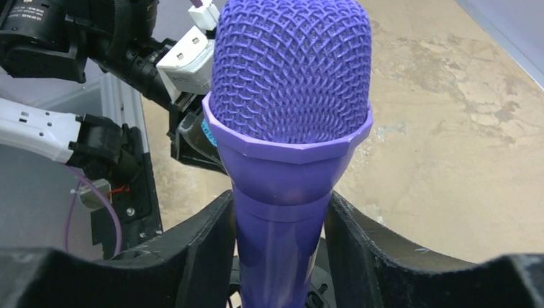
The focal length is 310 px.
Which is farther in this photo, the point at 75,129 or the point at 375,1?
the point at 375,1

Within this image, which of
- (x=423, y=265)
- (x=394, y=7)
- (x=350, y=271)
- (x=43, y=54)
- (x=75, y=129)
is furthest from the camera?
(x=394, y=7)

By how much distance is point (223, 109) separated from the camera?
8.5 cm

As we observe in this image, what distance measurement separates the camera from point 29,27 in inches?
11.01

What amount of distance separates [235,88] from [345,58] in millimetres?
29

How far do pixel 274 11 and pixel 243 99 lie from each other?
0.074ft

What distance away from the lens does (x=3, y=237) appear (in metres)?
0.604

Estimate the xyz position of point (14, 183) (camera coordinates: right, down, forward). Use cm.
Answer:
(-53.6, 6.1, 65.9)

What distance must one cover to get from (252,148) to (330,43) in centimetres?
3.3

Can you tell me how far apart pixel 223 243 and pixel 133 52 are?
26.9 cm

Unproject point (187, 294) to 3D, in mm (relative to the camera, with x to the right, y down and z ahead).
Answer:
(-20, 33, 74)

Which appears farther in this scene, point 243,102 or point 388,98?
point 388,98

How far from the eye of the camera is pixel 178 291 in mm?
72

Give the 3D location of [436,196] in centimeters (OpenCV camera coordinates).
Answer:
(25.8, 6.7, 47.9)

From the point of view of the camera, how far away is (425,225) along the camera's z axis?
46.4 cm

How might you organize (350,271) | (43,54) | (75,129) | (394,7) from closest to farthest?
(350,271), (43,54), (75,129), (394,7)

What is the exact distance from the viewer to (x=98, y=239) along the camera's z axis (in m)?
0.559

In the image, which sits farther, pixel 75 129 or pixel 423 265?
pixel 75 129

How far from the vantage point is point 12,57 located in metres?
0.289

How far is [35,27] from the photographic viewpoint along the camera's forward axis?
28.2cm

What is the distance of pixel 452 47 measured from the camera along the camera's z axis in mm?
593

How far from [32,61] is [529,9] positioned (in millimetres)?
735
